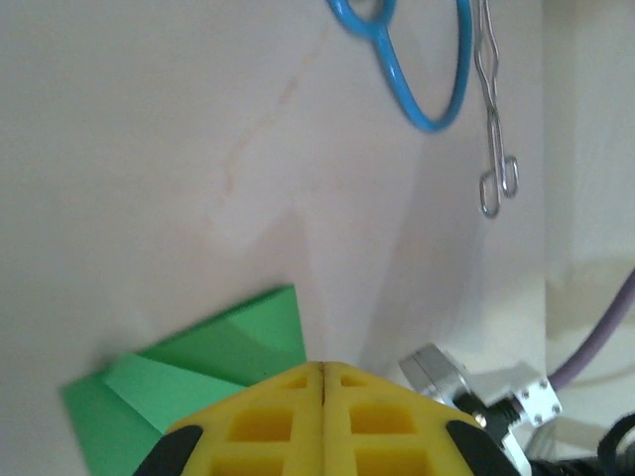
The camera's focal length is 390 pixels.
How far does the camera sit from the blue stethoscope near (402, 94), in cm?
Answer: 25.3
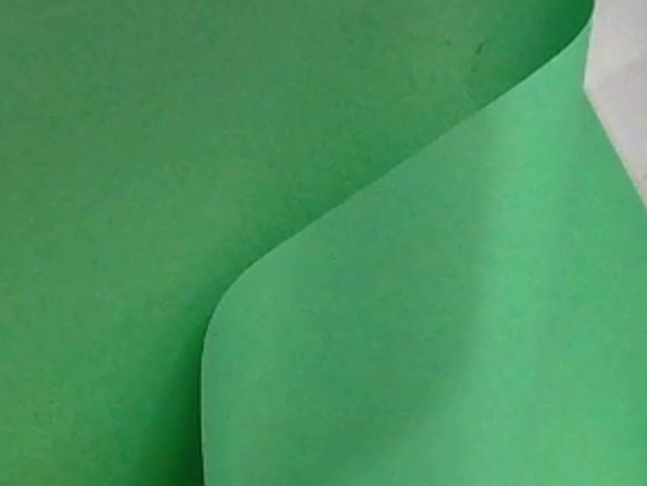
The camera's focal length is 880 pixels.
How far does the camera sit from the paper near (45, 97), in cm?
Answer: 9.0
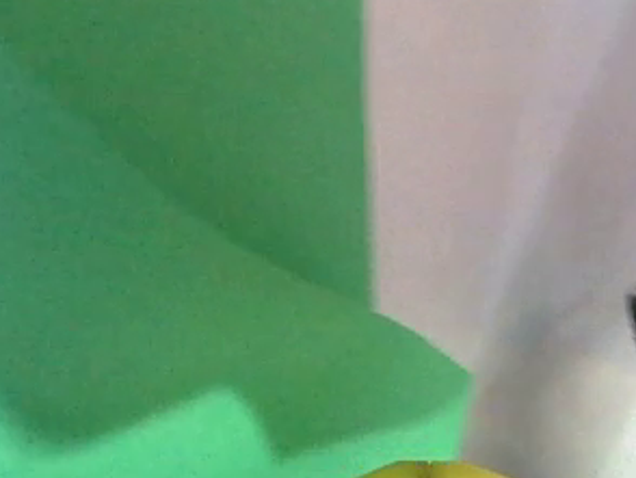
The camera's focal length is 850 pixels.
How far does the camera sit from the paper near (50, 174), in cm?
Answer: 8.7
